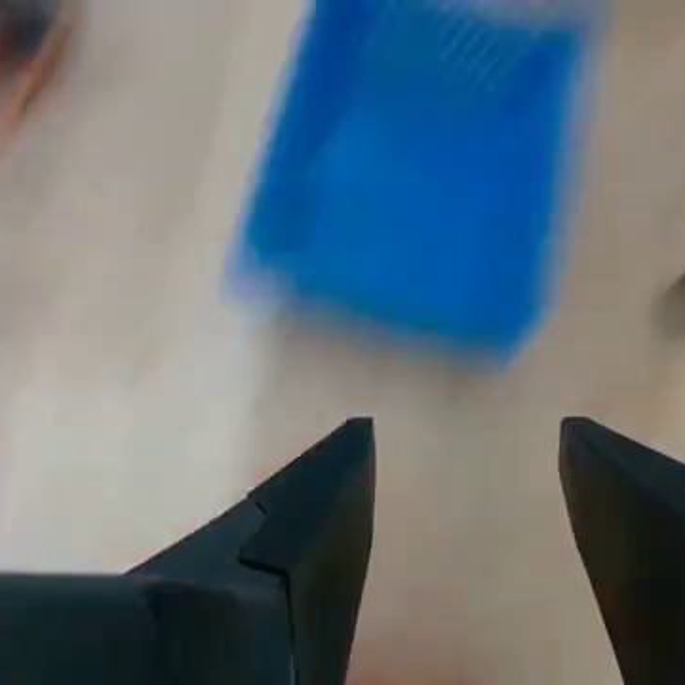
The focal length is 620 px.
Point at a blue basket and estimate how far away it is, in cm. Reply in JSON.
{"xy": [400, 231], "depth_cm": 29.0}
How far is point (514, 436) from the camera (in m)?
0.282
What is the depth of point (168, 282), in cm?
26.9
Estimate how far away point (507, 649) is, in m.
0.262
